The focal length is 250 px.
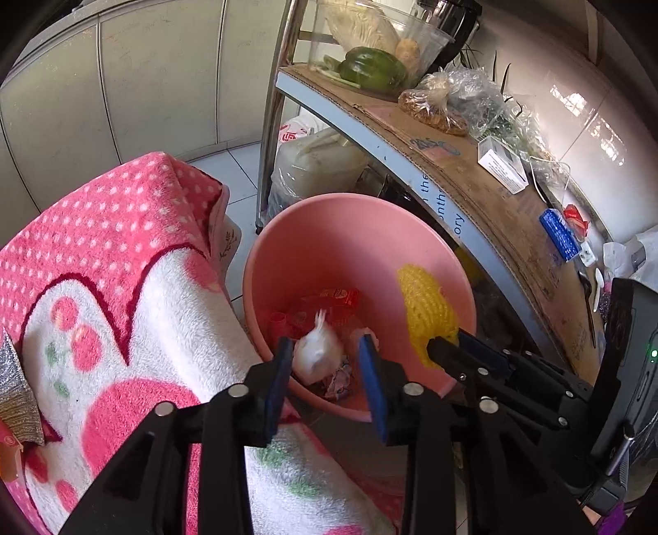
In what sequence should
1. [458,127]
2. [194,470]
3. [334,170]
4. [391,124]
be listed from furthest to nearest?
1. [334,170]
2. [458,127]
3. [391,124]
4. [194,470]

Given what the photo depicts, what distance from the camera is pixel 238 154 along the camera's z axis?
92.4 cm

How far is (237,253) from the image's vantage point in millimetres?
704

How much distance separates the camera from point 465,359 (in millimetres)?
135

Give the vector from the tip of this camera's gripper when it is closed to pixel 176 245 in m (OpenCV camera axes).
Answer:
(-0.098, -0.057, 0.013)

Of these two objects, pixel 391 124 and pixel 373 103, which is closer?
pixel 391 124

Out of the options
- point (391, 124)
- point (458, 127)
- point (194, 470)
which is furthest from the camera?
point (458, 127)

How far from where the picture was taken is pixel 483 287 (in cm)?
55.5

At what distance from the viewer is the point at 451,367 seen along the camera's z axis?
0.138 m

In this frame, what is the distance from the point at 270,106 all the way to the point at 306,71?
0.128 metres

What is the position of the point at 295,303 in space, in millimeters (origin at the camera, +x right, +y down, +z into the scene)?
(-48, 36, 382)

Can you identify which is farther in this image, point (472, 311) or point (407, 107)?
point (407, 107)

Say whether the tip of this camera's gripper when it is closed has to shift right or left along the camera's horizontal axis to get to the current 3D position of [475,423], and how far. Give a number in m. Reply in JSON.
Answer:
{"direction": "right", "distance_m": 0.048}

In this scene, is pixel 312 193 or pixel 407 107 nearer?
pixel 407 107

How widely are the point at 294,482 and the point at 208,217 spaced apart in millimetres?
244

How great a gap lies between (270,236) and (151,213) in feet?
0.348

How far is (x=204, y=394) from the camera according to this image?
0.112m

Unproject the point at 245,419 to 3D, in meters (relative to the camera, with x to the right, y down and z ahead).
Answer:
(-0.026, 0.045, 0.070)

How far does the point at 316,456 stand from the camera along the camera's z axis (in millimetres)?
114

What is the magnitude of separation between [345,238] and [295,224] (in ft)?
0.261

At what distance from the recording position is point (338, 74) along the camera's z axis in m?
0.297

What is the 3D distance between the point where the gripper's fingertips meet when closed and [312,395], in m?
0.053

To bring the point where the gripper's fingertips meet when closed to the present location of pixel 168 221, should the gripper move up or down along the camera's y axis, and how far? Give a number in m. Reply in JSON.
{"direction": "up", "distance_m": 0.076}

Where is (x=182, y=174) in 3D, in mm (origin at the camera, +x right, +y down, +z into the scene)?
(-143, -104, 205)

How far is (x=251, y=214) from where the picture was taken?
0.785 meters

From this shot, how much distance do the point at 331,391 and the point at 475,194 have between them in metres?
0.311
